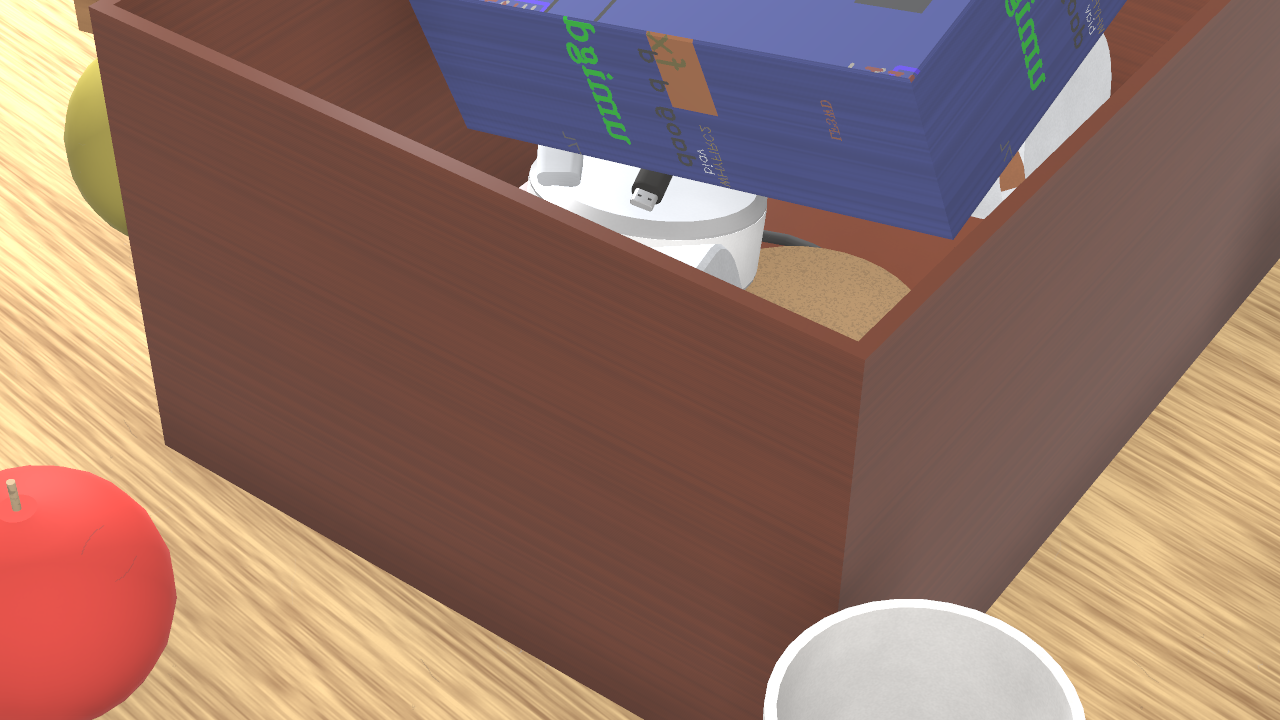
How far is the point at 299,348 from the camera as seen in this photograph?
639 millimetres

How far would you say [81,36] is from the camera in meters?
0.917

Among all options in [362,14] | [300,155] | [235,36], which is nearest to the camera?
[300,155]

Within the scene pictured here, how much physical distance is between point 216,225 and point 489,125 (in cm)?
12.8

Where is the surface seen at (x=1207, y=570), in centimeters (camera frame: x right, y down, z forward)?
(18.1, 6.7, 68.3)

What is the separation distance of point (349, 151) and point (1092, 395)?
24.9 centimetres

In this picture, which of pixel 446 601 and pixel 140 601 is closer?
pixel 140 601

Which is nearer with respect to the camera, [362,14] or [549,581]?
[549,581]

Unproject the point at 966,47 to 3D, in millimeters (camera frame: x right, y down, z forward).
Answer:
(92, -88, 604)

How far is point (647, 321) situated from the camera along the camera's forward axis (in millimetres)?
536

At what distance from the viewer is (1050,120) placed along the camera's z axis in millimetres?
706

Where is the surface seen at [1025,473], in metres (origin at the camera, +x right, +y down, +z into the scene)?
(0.116, 0.034, 0.642)

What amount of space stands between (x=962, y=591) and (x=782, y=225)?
22.0cm

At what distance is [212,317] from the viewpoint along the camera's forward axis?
0.659m

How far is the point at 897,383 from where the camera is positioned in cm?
52.0

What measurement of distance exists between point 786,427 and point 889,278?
26.2cm

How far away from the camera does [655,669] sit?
615mm

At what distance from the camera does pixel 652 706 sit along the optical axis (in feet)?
2.053

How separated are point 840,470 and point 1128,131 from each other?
5.65 inches

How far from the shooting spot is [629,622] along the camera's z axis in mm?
610

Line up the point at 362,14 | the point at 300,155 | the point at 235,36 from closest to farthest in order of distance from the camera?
the point at 300,155, the point at 235,36, the point at 362,14

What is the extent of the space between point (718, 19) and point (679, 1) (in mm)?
18

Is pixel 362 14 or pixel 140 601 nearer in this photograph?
pixel 140 601
